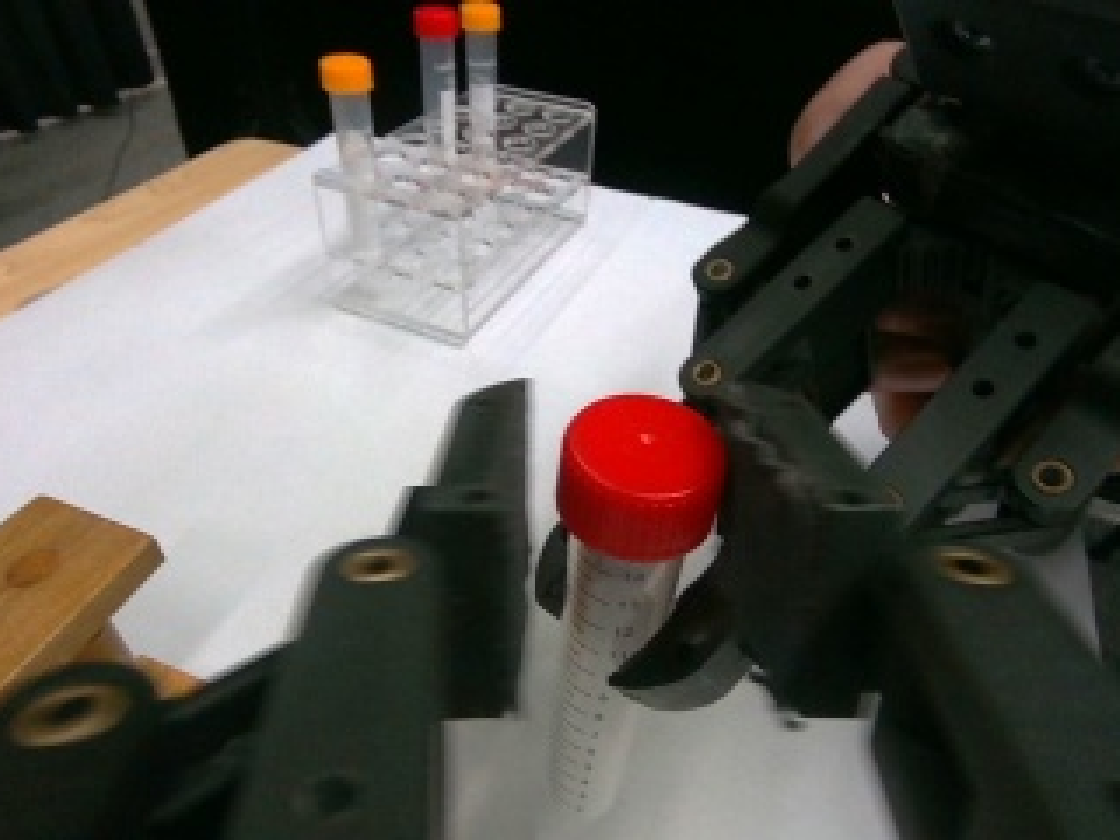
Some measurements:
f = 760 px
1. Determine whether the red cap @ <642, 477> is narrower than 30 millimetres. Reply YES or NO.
YES
